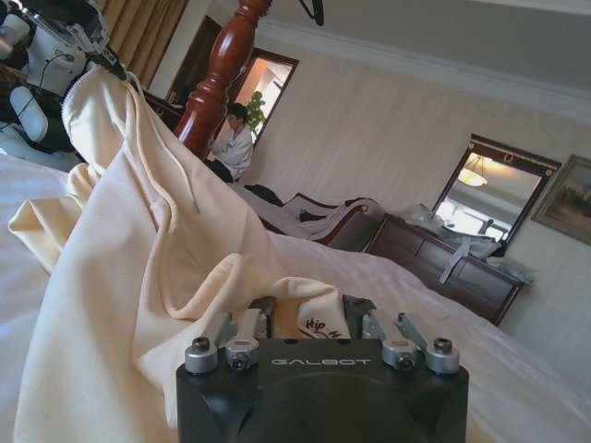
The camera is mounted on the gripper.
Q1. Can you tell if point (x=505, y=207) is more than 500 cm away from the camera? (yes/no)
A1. no

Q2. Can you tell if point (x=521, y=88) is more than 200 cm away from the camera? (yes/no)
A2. yes

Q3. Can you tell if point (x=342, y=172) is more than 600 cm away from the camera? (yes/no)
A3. no

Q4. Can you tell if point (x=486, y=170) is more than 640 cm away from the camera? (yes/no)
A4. no

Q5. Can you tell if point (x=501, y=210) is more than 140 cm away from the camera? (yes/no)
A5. yes

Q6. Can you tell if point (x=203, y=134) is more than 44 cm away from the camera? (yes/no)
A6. yes

